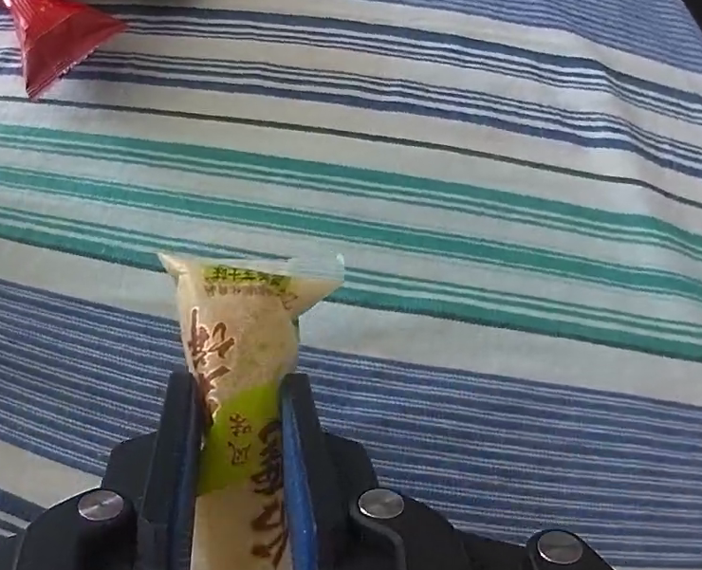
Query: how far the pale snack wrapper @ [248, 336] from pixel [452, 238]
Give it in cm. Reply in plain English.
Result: The pale snack wrapper @ [248, 336] and pixel [452, 238] sit about 8.2 centimetres from each other.
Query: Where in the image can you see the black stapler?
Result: I can't find the black stapler in this picture.
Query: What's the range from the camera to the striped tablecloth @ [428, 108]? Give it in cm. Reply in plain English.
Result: Looking through the camera, the striped tablecloth @ [428, 108] is about 19.3 centimetres away.
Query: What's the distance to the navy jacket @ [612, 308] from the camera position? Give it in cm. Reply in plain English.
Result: I don't see the navy jacket anywhere in the frame.
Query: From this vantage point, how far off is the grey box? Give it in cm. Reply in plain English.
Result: This photo doesn't show any grey box.
